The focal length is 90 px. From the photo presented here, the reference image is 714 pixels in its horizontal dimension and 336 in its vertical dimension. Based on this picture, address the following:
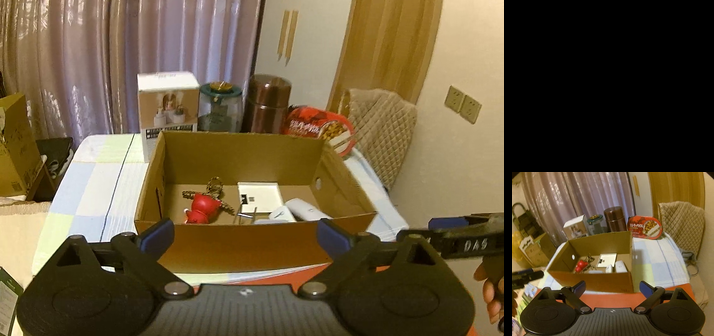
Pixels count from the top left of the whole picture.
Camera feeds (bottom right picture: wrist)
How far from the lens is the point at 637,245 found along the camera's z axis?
50.1 centimetres

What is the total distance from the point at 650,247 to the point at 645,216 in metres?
0.170

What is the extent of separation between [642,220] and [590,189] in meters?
1.109

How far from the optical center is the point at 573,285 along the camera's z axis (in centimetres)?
35.4

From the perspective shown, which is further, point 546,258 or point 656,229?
point 546,258

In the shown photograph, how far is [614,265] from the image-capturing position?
0.434 meters

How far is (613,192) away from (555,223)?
3.697 feet

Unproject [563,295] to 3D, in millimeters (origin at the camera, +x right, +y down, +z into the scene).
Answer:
(-47, 35, 77)

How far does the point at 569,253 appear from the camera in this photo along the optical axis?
1.545 ft

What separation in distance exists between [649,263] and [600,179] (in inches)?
50.52

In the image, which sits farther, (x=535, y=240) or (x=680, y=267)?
(x=535, y=240)

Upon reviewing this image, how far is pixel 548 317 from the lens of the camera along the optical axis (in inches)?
1.56

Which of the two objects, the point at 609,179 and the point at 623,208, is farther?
the point at 623,208

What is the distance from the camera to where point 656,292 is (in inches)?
3.11

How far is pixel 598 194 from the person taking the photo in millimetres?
1105

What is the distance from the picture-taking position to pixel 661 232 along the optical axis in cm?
44.8

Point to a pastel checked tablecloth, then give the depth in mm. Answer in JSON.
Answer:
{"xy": [657, 267], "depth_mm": 367}

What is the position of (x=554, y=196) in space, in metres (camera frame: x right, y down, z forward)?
(-0.932, -1.008, 1.067)
